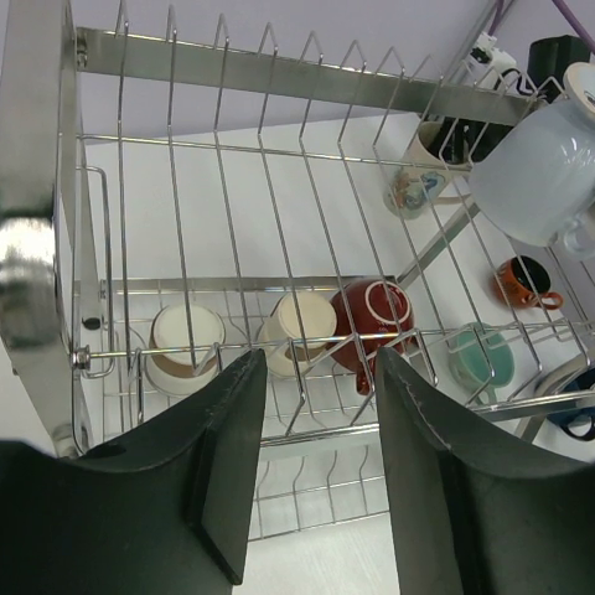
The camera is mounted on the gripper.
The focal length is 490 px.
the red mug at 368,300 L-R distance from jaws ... 5.5 cm to the right
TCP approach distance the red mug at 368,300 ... 26.8 cm
